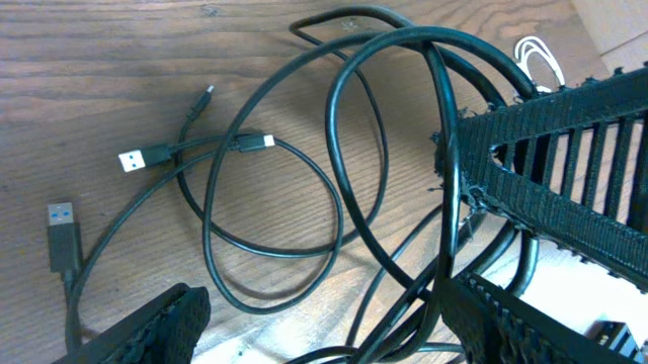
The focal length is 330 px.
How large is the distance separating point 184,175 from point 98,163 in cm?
5.3

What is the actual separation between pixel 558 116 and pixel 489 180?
0.025 m

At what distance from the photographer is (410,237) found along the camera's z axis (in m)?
0.311

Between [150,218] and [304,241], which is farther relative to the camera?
[304,241]

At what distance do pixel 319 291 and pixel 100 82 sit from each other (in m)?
0.220

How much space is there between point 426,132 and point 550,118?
10.84 inches

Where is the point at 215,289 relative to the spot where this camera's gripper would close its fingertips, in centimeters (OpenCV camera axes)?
(-7.7, 3.9, 13.2)

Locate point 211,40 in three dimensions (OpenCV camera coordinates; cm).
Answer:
(-9.7, -11.9, 27.0)

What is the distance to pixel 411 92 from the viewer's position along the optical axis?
362mm

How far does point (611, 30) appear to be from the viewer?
53.7 cm

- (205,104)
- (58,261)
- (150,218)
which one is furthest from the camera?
(205,104)

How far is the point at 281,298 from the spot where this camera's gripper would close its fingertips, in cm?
16.3

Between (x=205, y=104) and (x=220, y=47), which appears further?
(x=220, y=47)

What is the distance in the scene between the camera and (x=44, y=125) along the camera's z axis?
0.205m

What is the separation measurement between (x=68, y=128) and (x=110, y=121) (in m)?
0.024

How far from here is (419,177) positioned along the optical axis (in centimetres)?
33.6

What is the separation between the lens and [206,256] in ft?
0.721

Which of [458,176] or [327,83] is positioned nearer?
[458,176]

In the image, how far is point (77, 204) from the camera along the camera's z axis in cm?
20.3

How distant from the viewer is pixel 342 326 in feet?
0.859

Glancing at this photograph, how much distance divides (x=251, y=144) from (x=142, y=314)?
0.191m

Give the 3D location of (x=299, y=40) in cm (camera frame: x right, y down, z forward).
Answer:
(-2.8, -13.7, 31.1)

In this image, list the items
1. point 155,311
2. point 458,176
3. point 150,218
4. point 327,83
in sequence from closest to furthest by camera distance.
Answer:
point 155,311 → point 458,176 → point 150,218 → point 327,83

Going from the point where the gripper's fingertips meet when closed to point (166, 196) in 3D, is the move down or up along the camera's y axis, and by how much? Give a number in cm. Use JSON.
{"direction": "up", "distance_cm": 2.6}

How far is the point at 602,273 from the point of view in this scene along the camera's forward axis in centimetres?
40.3

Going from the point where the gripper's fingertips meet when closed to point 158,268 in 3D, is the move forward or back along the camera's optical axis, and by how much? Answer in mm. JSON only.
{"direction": "forward", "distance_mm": 119}

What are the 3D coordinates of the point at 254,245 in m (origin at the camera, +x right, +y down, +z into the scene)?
(-0.055, 0.045, 0.244)
